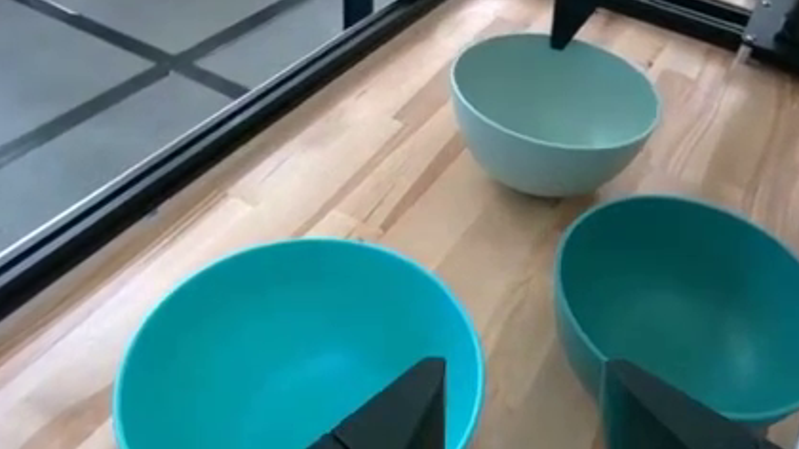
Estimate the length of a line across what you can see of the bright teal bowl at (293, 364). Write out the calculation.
Physical size ≈ 14.9 cm
Edge pixels: (113, 389), (479, 341)
Size in pixels = √((479 - 113)² + (389 - 341)²) = 369 px
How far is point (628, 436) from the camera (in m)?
0.091
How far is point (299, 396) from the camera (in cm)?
31.5
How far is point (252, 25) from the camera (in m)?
2.324
